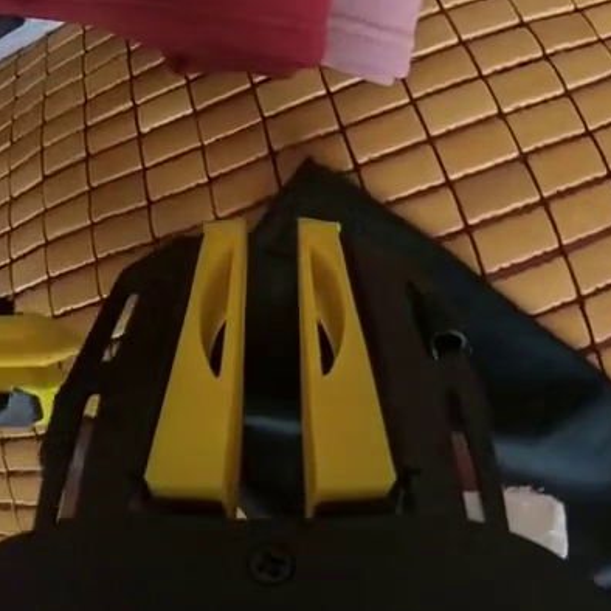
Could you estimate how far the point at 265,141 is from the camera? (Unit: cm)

Roughly 22.9 centimetres

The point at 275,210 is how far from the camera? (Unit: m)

Roughly 0.224 metres

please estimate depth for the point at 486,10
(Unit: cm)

Roughly 19.9 centimetres

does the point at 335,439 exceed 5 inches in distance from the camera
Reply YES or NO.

NO

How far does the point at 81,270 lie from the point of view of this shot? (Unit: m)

Roughly 0.256 metres

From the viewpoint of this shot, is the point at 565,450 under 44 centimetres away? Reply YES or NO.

YES

